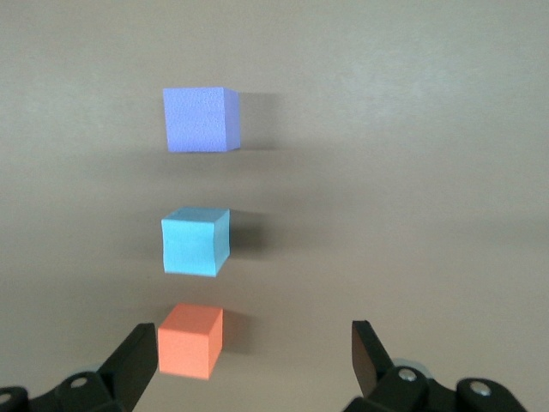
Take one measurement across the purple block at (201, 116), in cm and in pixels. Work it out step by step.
Actual span ≈ 5.9 cm
Opposite edges: (201, 87), (203, 151)
Span in pixels = sqrt((203 - 201)^2 + (151 - 87)^2) = 64 px
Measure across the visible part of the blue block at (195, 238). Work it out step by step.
Actual span ≈ 7.7 cm
Opposite edges: (195, 208), (195, 274)
Span in pixels = 274 - 208 = 66 px
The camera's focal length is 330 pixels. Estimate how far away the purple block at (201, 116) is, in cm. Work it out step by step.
Depth = focal length * actual span / span in pixels = 330 * 5.9 / 64 = 30.4 cm
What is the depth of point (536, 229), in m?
0.364
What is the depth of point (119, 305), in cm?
45.8
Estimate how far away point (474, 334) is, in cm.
40.5
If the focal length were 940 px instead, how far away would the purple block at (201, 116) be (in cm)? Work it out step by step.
Depth = focal length * actual span / span in pixels = 940 * 5.9 / 64 = 86.7 cm
